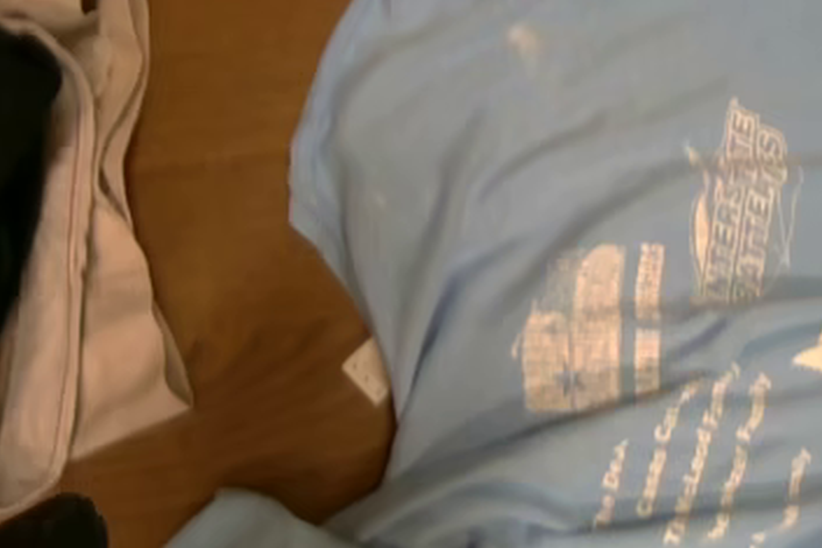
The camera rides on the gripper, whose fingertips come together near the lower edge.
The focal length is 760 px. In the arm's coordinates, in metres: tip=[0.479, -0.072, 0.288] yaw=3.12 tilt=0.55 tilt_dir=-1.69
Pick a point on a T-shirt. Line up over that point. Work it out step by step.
T-shirt: pixel (753, 171)
Where the gripper would land: (432, 390)
Gap right in the picture ≈ 0.170 m
Gap up in the picture ≈ 0.117 m
Picture right, in the arm's axes = (cos(yaw), sin(yaw)) = (cos(3.12), sin(3.12)) = (-1.000, 0.022)
Picture up, in the arm's axes = (-sin(yaw), cos(yaw)) = (-0.022, -1.000)
Move = gap right × picture right + gap up × picture up = 0.170 × (-1.000, 0.022) + 0.117 × (-0.022, -1.000) = (-0.173, -0.113) m
New position = tip + move = (0.479, -0.072) + (-0.173, -0.113) = (0.306, -0.185) m
Distance to move = √((-0.173)² + (-0.113)²) = 0.207 m
Lined up before the move (within 0.02 m)? 0.207 ≥ 0.02, so no
